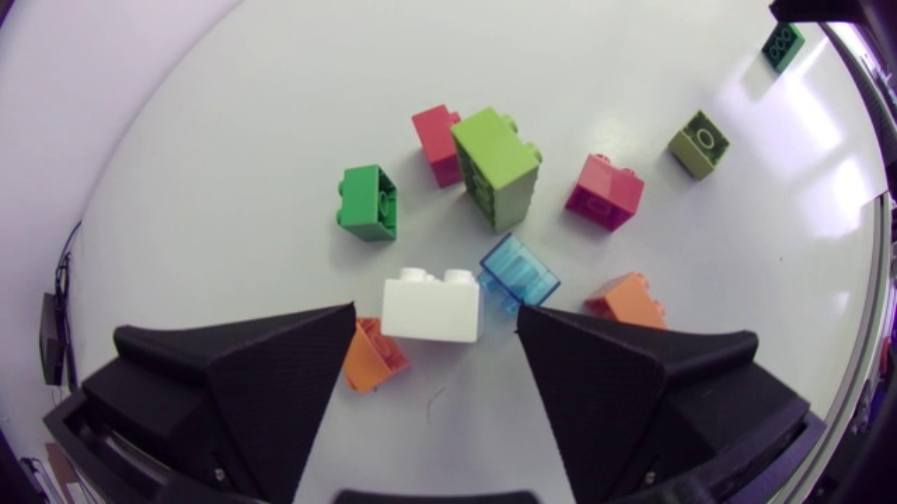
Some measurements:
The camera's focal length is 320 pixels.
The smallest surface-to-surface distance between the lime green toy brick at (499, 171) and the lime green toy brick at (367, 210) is 4 cm.
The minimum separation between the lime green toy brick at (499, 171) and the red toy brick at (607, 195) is 2 cm.
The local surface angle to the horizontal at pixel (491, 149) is 1 degree.
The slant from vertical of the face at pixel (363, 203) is 89 degrees.
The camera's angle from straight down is 14 degrees.
